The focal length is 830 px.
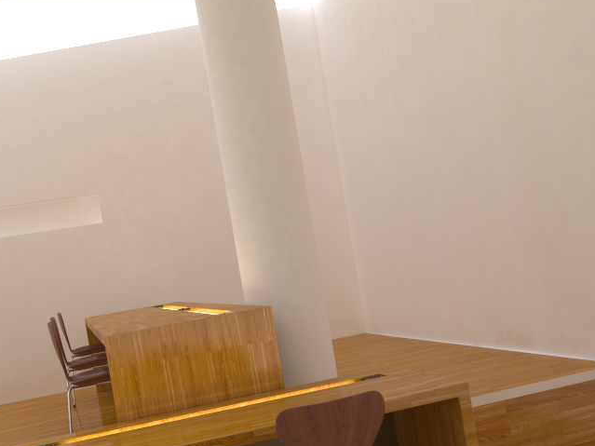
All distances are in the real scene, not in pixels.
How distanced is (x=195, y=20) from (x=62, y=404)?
365 cm

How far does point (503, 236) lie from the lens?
517cm

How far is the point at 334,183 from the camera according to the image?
7.78 meters

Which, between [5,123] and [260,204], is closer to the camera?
[260,204]

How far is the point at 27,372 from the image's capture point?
6877 mm

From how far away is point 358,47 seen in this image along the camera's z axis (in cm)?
694

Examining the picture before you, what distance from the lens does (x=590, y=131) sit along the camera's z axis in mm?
4229

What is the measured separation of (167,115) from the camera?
7397 mm

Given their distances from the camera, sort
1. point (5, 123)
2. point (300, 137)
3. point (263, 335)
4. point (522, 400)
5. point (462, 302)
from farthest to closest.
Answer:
point (300, 137) > point (5, 123) > point (462, 302) > point (522, 400) > point (263, 335)

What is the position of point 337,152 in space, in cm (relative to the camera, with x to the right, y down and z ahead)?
(37, -66, 779)

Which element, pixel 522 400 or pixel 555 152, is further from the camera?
pixel 555 152

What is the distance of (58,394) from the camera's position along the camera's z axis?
687 centimetres

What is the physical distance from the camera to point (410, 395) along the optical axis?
3.08 metres

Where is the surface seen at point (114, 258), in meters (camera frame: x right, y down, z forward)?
(-1.60, 0.31, 7.16)

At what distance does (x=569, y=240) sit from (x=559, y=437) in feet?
3.53

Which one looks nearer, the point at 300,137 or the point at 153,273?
the point at 153,273

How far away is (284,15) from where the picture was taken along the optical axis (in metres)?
7.78

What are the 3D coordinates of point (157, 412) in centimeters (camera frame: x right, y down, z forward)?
(-61, 83, 358)

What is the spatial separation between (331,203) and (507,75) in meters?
3.08

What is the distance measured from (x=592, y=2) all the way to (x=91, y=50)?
4.54m

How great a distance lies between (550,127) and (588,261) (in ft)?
2.48

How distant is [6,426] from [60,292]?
5.59 ft

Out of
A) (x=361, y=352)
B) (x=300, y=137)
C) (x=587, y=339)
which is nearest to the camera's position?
(x=587, y=339)
